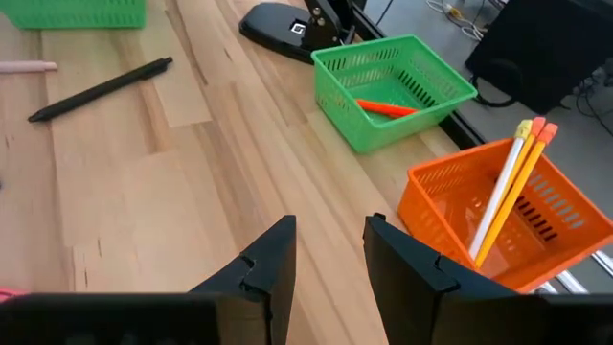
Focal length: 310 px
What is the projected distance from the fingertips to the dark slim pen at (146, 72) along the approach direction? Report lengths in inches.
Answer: approximately 9.7 inches
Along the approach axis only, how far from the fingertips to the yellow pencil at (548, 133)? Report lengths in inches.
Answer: approximately 7.5 inches
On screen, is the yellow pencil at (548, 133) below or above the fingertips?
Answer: above
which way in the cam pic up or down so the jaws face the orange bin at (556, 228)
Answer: down
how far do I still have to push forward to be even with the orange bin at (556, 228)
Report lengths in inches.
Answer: approximately 6.1 inches
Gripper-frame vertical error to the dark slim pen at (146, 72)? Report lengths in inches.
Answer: up: 1.6 inches
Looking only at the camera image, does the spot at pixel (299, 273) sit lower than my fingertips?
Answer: yes
